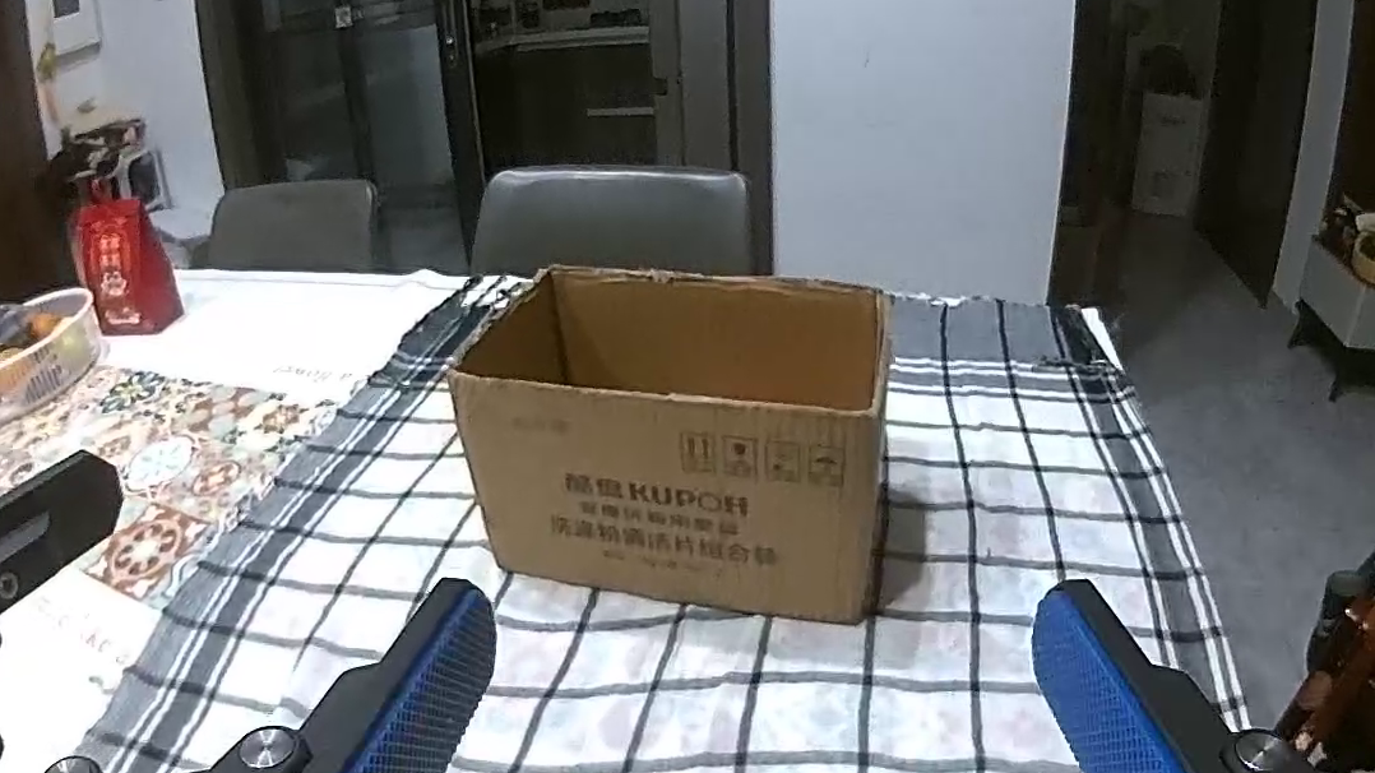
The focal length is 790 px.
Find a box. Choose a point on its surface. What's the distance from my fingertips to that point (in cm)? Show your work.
Where the fingertips would meet: at (771, 580), depth ~ 12.9 cm
Box: at (677, 439), depth ~ 39.2 cm
Forward = object depth - fingertip depth = 39.2 - 12.9 = 26.3 cm
Right of the fingertips ~ -4.5 cm
Down from the fingertips ~ 0.1 cm
Straight-line distance = sqrt(forward**2 + right**2 + down**2) = sqrt(26.3**2 + (-4.5)**2 + 0.1**2) = 26.7 cm
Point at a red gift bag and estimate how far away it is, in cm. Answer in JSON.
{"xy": [125, 265], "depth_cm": 78.7}
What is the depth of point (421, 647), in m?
0.093
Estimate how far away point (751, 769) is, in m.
0.358
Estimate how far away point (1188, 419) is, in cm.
188.5
